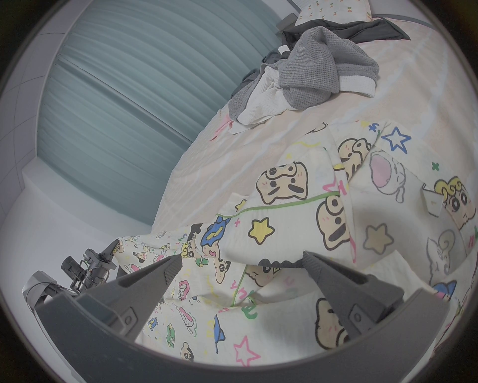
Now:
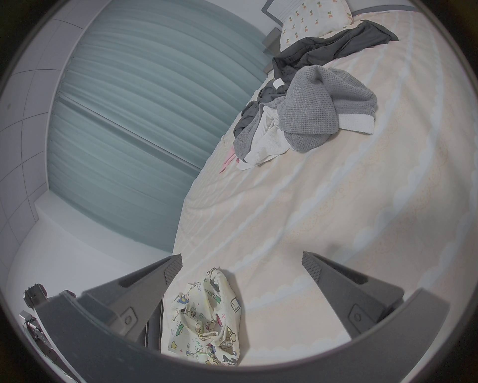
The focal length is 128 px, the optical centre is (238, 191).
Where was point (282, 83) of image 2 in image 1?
[288, 49]
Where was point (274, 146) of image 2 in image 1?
[270, 105]
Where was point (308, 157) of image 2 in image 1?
[304, 114]
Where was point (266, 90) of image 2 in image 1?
[270, 55]
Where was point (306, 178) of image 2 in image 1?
[301, 130]
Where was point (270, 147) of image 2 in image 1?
[266, 106]
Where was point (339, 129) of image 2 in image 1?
[340, 91]
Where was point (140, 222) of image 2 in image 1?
[125, 193]
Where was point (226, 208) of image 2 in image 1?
[211, 170]
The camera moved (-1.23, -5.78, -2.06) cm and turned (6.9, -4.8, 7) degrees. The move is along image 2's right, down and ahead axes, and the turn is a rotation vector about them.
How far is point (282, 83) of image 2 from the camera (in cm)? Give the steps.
Match in image 1: (288, 49)
Lens distortion: too large to triangulate
Estimated depth ≈ 23.2 cm
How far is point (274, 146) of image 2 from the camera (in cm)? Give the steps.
Match in image 1: (270, 105)
Lens distortion: too large to triangulate
Estimated depth ≈ 26.7 cm
